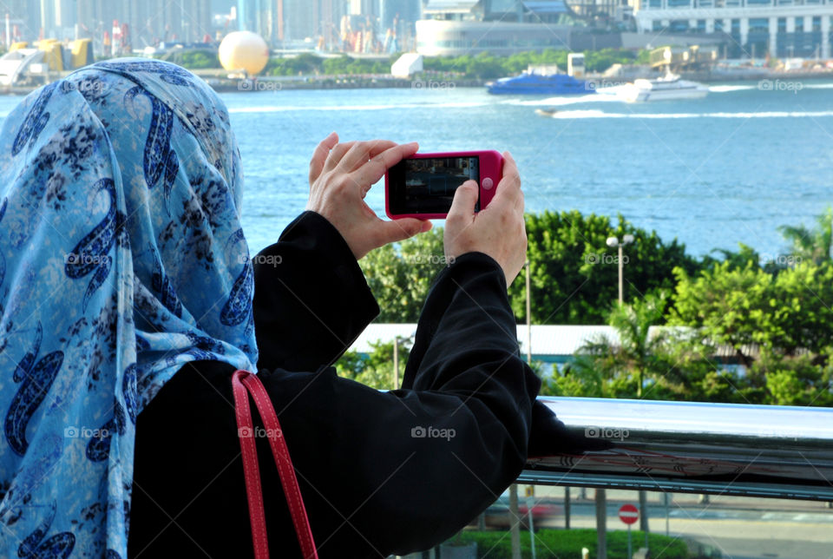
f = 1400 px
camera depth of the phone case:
134 cm
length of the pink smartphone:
12 cm
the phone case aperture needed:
6 cm
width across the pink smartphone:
6 cm
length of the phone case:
12 cm
